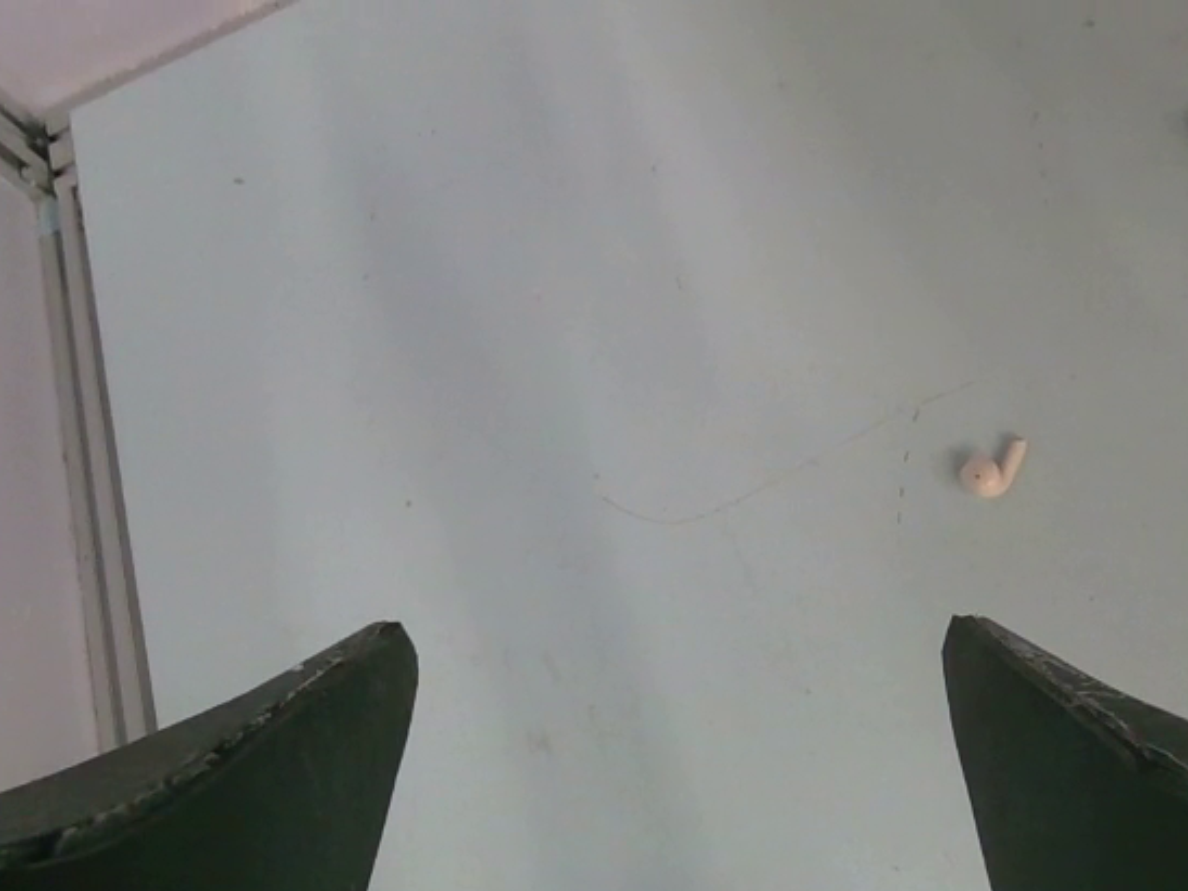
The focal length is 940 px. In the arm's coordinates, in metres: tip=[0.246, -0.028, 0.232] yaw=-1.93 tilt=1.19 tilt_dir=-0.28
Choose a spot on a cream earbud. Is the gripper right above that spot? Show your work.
Cream earbud: at (987, 475)
Going straight down, the gripper lands at: (809, 747)
Gap right in the image ≈ 0.077 m
Gap up in the image ≈ 0.103 m
Image right, in the arm's axes = (cos(yaw), sin(yaw)) = (cos(-1.93), sin(-1.93)) = (-0.352, -0.936)
Image up, in the arm's axes = (-sin(yaw), cos(yaw)) = (0.936, -0.352)
Move = gap right × image right + gap up × image up = 0.077 × (-0.352, -0.936) + 0.103 × (0.936, -0.352) = (0.069, -0.108) m
Goal = tip + move = (0.246, -0.028) + (0.069, -0.108) = (0.315, -0.136) m
Distance to move = √(0.069² + (-0.108)²) = 0.128 m
Lined up (within 0.02 m)? 0.128 ≥ 0.02, so no
